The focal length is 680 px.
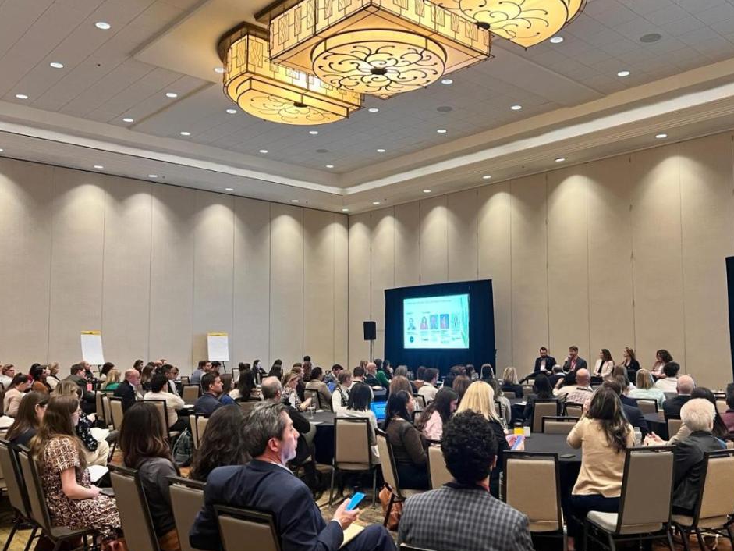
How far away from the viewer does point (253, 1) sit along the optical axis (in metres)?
8.63

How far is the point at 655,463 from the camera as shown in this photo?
4.14 m

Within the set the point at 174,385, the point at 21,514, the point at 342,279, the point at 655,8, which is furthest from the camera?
the point at 342,279

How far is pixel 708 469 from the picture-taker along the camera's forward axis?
426 centimetres

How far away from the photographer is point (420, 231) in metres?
17.6

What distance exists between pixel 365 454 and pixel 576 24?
21.5ft

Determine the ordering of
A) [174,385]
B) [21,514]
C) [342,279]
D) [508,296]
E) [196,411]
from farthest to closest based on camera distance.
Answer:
1. [342,279]
2. [508,296]
3. [174,385]
4. [196,411]
5. [21,514]

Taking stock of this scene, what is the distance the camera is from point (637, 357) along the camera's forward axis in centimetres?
1286

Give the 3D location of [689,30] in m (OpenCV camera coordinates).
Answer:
(4.60, -3.49, 9.54)

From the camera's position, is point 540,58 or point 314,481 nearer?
point 314,481

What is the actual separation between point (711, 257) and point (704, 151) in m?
1.94

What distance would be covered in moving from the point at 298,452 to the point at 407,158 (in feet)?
35.4

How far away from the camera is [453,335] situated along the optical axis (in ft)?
52.9

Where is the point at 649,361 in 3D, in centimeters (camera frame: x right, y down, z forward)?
(538, 164, 1266)

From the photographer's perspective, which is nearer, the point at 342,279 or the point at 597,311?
the point at 597,311

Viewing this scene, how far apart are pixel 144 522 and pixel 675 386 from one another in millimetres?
7674

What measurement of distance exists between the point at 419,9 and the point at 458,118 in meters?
6.13

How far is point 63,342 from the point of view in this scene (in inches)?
584

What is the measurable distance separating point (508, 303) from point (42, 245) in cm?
1022

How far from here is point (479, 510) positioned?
2292 millimetres

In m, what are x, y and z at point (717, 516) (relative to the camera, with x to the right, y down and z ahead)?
(2.33, 1.60, 4.37)

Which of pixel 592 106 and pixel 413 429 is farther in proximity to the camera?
pixel 592 106

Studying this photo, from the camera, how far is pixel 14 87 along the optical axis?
12217mm
